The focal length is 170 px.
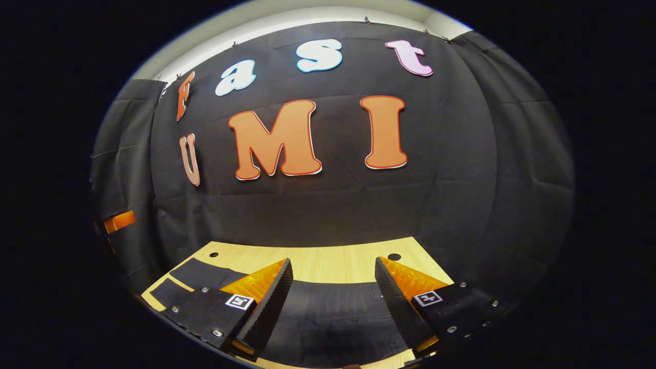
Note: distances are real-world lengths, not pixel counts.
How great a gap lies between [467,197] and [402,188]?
1.033 ft

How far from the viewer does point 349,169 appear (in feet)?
1.85

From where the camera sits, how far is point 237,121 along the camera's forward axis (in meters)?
0.50

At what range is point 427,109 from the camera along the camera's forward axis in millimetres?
490

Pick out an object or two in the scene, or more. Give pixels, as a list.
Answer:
- jeans (333, 323)

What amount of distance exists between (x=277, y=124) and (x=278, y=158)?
14.0 cm

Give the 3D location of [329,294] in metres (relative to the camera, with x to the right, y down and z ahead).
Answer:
(0.003, 0.342, 0.380)

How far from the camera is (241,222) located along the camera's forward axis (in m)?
0.67

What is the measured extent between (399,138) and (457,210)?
1.433 feet

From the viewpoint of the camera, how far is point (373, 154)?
54.4 cm

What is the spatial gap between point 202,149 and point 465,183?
3.749 ft

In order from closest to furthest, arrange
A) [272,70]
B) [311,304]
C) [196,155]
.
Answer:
[311,304] → [272,70] → [196,155]

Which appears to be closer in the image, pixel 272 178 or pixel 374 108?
pixel 374 108

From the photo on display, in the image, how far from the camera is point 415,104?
487 mm

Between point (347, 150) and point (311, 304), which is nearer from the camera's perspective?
point (311, 304)

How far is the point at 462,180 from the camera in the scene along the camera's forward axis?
0.51 meters

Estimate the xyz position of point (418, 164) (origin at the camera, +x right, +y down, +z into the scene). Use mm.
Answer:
(343, -106, 556)

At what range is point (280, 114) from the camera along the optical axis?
0.50 meters
